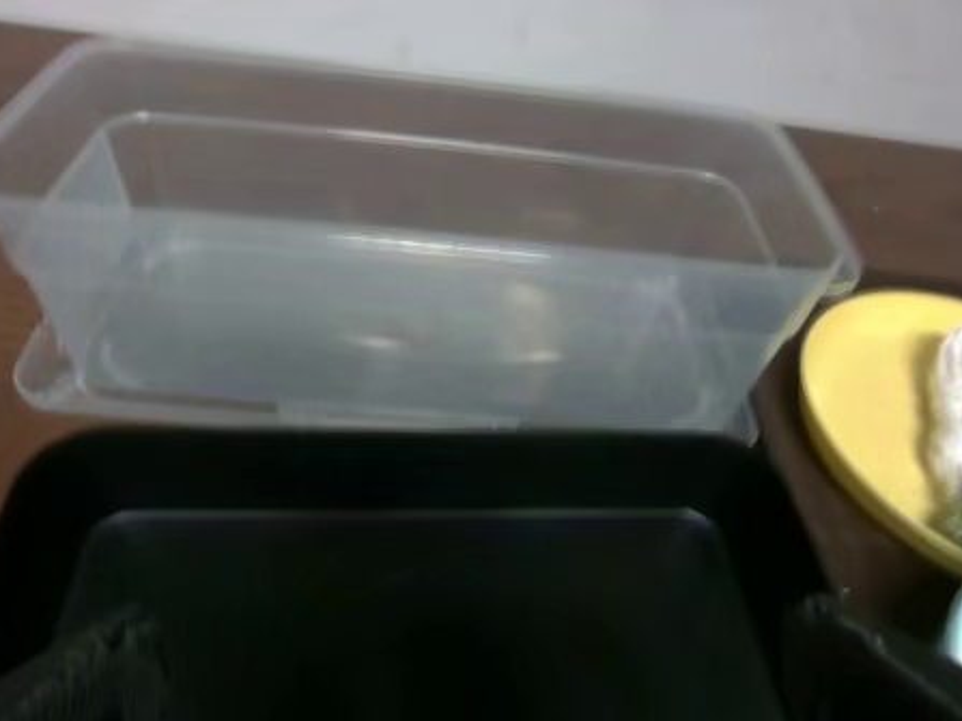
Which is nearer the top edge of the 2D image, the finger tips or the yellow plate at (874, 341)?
the yellow plate at (874, 341)

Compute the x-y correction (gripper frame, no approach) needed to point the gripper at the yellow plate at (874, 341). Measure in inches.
8.7in to the right; 2.8in down

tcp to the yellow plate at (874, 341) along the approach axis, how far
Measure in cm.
28.2cm

